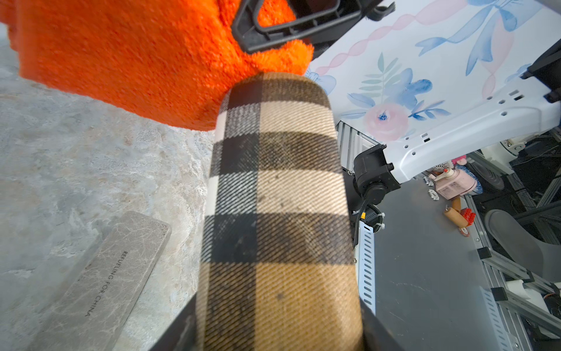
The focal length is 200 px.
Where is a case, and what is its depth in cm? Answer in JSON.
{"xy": [279, 197], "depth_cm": 7.3}
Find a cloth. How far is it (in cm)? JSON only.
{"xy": [136, 60], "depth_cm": 9.7}
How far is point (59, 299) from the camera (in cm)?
23.2
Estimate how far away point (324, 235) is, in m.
0.07
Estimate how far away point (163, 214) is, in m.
0.32
